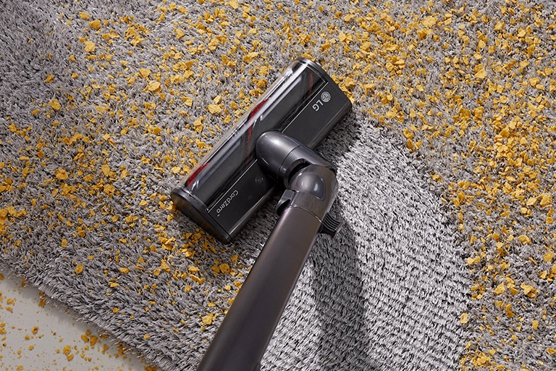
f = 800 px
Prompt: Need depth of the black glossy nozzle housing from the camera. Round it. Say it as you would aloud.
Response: One hundred centimetres

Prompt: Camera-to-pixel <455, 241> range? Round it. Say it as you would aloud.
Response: One hundred four centimetres

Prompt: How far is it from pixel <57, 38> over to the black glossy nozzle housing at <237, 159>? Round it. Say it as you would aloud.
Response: Thirty-four centimetres

